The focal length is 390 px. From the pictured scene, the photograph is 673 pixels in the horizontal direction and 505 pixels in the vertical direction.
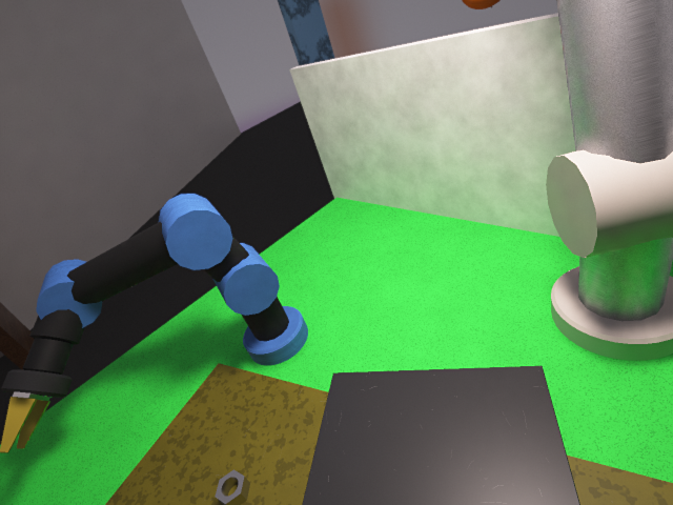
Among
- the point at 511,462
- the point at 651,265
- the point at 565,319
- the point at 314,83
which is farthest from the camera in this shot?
the point at 314,83

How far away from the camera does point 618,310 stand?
0.431 m

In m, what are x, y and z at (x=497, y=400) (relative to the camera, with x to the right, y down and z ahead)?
(0.172, 0.157, 0.412)

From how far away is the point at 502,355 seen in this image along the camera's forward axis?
0.489 m

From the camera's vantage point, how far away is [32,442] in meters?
0.623

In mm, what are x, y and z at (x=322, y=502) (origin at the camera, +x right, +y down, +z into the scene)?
(-14, 247, 383)

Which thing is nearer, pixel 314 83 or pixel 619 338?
pixel 619 338

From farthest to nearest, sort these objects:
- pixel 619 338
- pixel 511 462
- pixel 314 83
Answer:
pixel 314 83 > pixel 619 338 > pixel 511 462

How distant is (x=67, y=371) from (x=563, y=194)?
85.17 inches

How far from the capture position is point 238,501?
43.2cm

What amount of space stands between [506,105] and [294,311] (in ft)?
1.478

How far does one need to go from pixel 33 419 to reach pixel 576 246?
2.382ft

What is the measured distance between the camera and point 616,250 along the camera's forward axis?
1.288 feet

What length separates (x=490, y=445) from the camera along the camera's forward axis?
14.87 inches

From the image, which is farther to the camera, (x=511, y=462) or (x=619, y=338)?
(x=619, y=338)

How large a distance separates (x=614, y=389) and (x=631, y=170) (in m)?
0.232

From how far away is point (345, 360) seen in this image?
1.840 ft

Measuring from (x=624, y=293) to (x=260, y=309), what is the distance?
0.438 meters

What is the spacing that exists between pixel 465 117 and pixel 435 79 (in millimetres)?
77

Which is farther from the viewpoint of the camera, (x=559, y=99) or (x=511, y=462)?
(x=559, y=99)

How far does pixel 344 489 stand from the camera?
0.386m

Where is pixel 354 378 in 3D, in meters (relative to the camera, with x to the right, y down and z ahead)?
(0.023, 0.160, 0.493)

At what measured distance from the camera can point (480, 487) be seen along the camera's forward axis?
351mm
